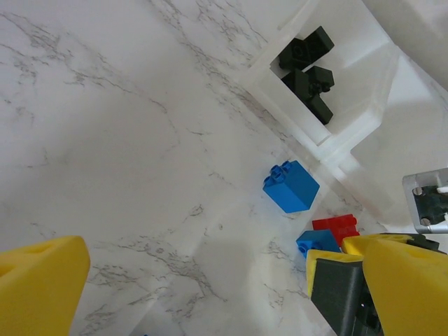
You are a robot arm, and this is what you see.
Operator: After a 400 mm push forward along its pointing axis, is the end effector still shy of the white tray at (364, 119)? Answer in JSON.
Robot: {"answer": false}
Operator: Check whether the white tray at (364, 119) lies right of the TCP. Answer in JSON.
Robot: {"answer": true}
